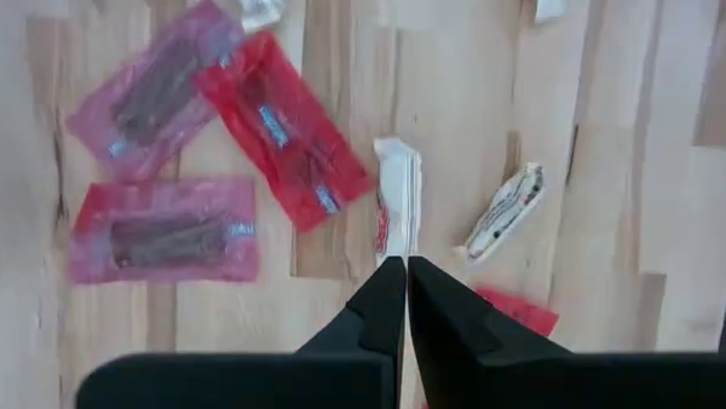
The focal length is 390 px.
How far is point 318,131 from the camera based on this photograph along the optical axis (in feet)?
0.802

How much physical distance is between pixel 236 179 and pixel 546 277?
0.221m

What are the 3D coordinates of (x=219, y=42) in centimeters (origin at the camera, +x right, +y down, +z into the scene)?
(-8.5, -9.6, 23.4)

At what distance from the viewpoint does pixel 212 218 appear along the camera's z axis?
245mm

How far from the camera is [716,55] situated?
0.874ft

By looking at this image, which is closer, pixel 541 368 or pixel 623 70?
pixel 541 368

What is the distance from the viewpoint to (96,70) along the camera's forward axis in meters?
0.231

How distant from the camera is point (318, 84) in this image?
0.244 m

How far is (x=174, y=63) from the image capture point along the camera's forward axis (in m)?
0.233

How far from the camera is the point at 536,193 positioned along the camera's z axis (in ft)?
0.851

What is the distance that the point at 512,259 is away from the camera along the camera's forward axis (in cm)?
27.0

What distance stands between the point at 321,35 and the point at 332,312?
17.7 cm

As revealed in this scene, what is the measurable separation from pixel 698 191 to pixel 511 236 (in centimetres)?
14.8

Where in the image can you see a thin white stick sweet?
(396, 206)

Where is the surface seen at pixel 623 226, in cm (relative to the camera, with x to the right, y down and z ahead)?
(18.9, 1.6, 27.6)

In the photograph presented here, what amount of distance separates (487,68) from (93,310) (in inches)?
11.58

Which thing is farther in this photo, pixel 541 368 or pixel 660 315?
pixel 660 315
